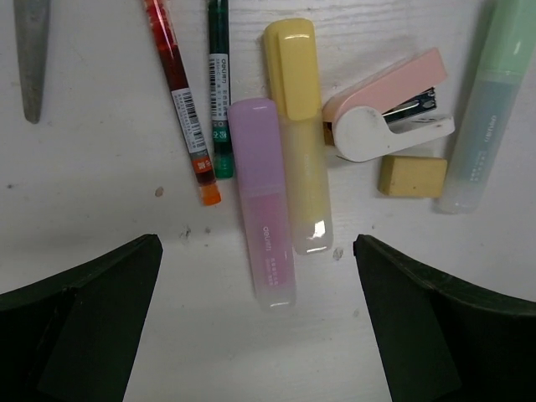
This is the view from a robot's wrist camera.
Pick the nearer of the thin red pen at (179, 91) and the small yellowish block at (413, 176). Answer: the thin red pen
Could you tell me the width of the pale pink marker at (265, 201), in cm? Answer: about 2.3 centimeters
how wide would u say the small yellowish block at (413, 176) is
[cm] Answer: about 2.2 centimeters
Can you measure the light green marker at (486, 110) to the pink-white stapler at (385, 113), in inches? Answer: about 2.4 inches
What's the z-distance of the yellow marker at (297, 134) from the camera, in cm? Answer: about 15.9 centimeters
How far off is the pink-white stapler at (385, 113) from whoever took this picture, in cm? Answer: about 15.7 centimeters
